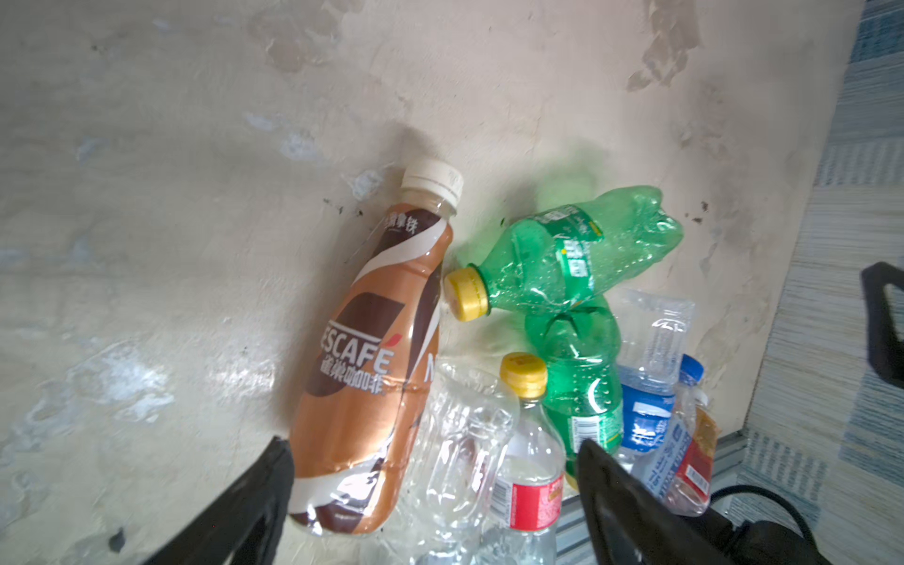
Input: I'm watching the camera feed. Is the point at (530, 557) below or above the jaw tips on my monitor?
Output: Below
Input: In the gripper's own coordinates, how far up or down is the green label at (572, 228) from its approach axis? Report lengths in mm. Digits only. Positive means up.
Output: 27
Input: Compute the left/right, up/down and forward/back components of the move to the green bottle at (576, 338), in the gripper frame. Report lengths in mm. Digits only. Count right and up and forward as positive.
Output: 92, -37, 100
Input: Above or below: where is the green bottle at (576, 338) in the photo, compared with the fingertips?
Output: Above
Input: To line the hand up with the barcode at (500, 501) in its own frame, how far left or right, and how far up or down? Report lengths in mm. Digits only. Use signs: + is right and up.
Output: 43, -120
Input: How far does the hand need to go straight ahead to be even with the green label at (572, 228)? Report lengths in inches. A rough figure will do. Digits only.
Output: 5
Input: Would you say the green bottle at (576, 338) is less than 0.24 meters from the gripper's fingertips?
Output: Yes
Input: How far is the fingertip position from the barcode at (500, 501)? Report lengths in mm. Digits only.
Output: 139
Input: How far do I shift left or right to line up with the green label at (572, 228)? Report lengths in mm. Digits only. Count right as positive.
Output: 84
